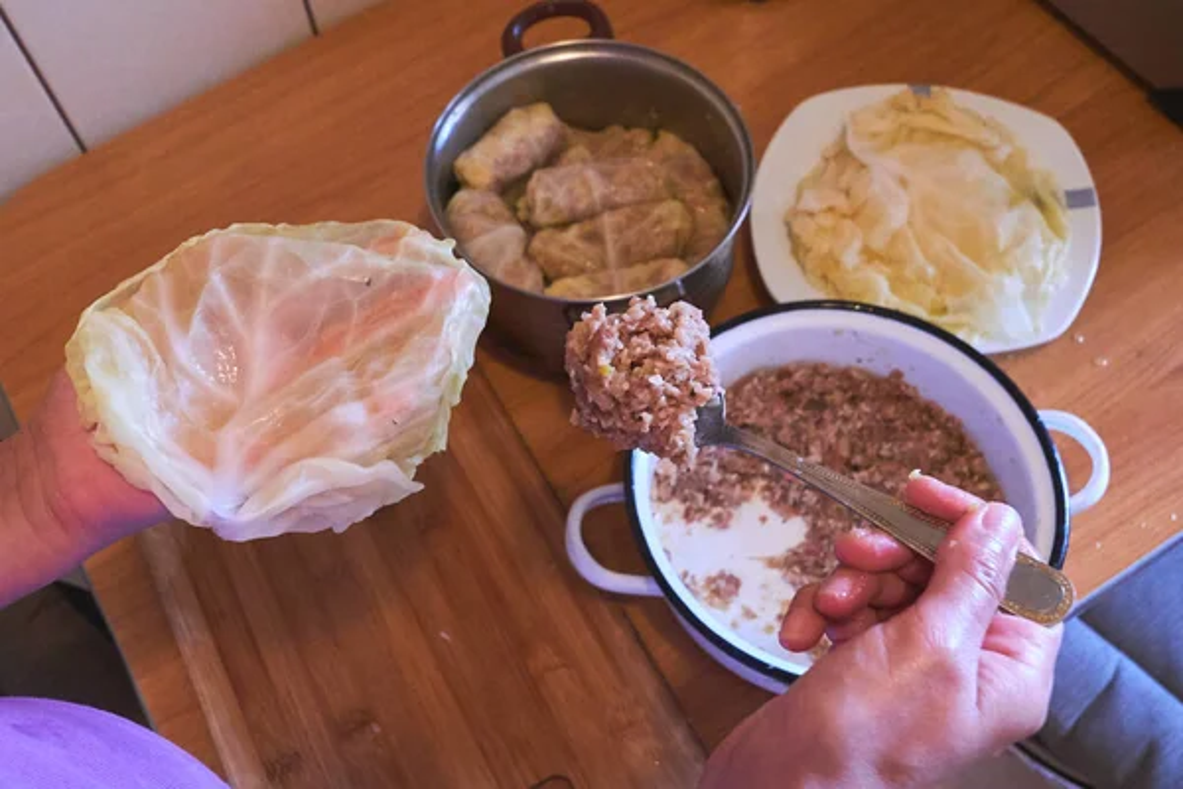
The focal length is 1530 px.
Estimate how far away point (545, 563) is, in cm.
80.0
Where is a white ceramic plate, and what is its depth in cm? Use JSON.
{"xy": [827, 129], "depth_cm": 91.3}
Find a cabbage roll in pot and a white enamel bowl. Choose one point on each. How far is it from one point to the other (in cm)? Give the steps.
Cabbage roll in pot: pixel (614, 239), depth: about 85.6 cm
White enamel bowl: pixel (748, 539), depth: about 81.7 cm
Offset in the image plane: about 17.8 cm
Depth offset = 85.6 - 81.7 = 3.9 cm
Distance = sqrt(offset in the image plane^2 + depth offset^2) = sqrt(17.8^2 + 3.9^2) = 18.2 cm
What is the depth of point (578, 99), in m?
0.884
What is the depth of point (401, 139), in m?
0.925
